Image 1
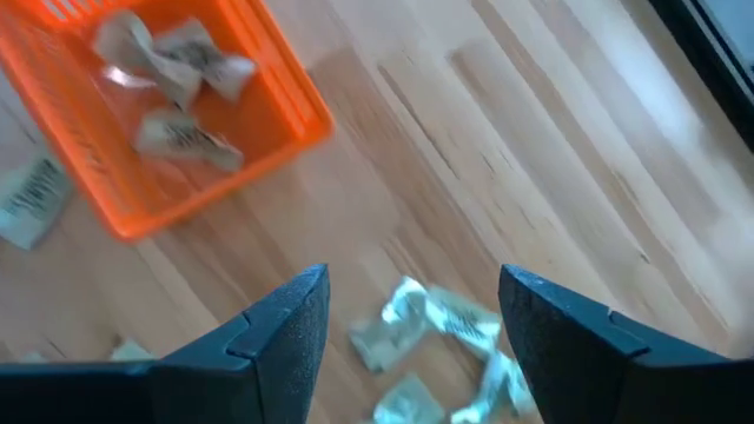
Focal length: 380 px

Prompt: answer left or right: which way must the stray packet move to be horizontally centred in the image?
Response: Right.

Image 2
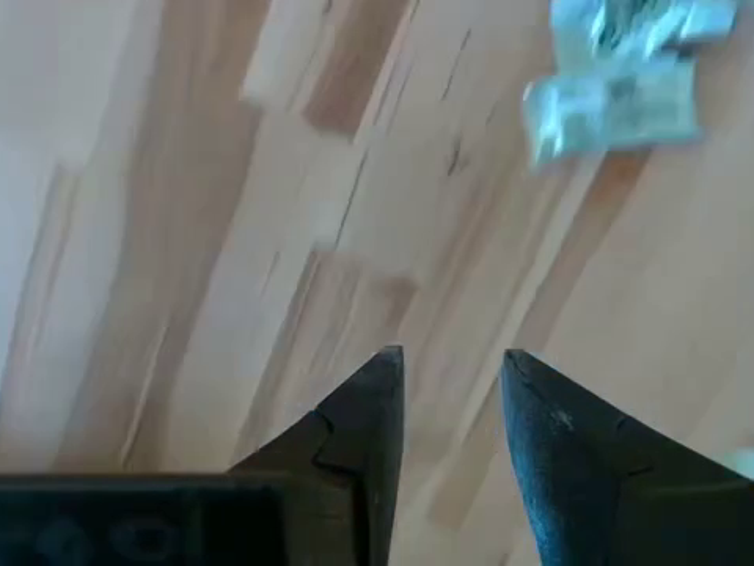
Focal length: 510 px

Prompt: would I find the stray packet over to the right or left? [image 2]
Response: Right.

